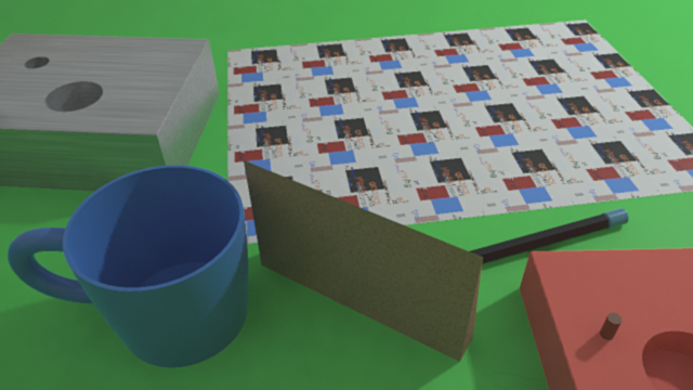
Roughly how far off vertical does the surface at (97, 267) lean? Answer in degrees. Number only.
6
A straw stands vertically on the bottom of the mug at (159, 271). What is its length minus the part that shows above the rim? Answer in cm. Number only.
5.8
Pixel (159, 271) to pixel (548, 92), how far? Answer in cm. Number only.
28.5
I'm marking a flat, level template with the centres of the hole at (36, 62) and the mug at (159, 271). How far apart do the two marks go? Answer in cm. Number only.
19.7
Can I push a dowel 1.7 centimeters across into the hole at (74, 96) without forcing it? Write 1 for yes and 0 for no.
1
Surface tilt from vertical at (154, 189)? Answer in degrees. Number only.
3
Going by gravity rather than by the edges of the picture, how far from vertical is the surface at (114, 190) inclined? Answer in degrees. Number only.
3
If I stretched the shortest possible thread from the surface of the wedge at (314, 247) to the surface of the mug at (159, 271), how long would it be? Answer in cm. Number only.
0.8
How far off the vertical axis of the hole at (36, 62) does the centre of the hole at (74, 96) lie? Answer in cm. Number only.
5.3
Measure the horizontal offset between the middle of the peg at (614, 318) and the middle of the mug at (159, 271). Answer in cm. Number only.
18.2
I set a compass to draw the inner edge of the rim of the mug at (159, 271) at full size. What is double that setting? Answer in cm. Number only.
6.7
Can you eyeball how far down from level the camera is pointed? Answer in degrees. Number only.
43
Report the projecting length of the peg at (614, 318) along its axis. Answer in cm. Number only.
1.1
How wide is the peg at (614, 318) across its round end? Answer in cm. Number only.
0.5
